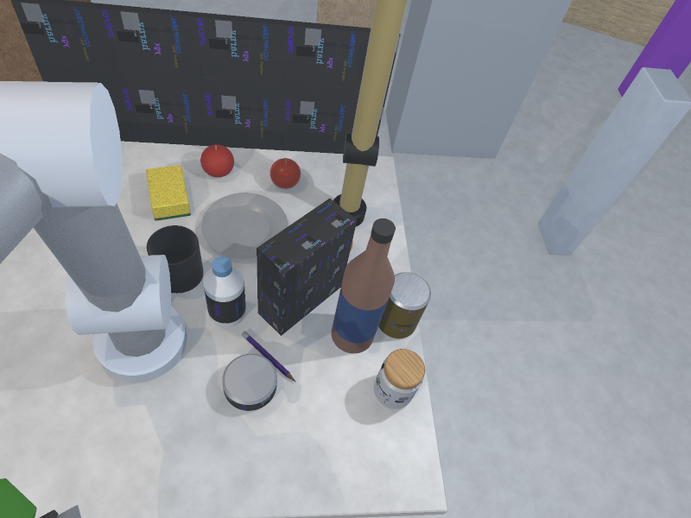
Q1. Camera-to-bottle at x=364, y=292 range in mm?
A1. Roughly 741 mm.

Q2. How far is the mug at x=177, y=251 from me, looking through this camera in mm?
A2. Roughly 954 mm.

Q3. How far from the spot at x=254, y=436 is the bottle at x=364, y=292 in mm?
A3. Roughly 285 mm.

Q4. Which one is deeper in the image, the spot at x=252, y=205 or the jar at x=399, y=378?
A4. The spot at x=252, y=205.

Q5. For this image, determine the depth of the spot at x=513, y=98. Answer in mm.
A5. Roughly 2321 mm.

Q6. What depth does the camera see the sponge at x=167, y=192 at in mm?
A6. Roughly 1000 mm.

